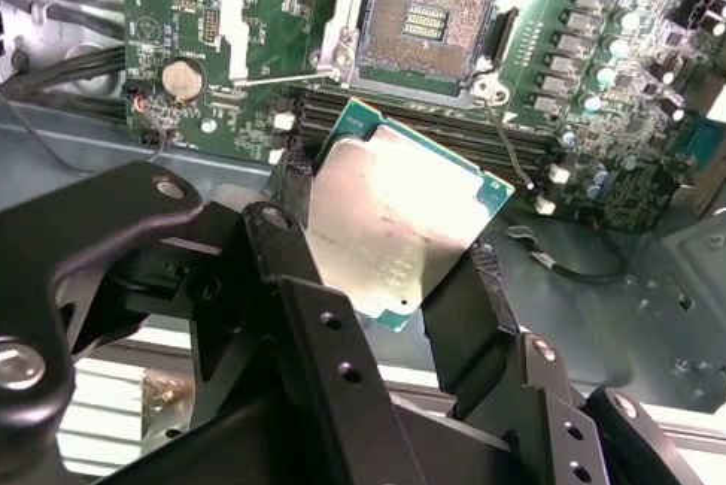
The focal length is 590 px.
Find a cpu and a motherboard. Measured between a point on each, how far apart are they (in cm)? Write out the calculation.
Cpu: pixel (395, 224), depth ≈ 14.7 cm
Motherboard: pixel (610, 126), depth ≈ 30.9 cm
Gap in the image plane ≈ 14.2 cm
Depth gap = 30.9 − 14.7 = 16.2 cm
Distance = √(gap in the image plane² + depth gap²) = √(14.2² + 16.2²) = 21.5 cm
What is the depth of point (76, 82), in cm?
31.9
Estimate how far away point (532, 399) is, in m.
0.103
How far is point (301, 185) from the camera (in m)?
0.137
